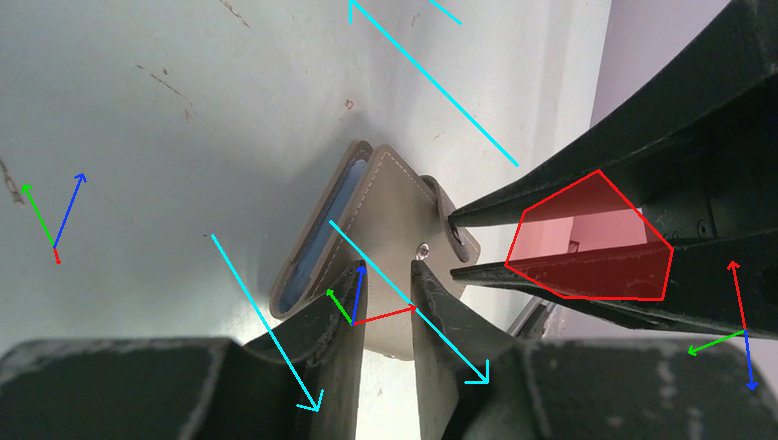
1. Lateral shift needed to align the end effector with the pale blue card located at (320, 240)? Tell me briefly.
Should be 1.0 in to the left.
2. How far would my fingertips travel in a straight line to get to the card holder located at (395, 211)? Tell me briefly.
Something like 0.9 in.
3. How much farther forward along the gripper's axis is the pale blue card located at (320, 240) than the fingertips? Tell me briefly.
0.3 in forward.
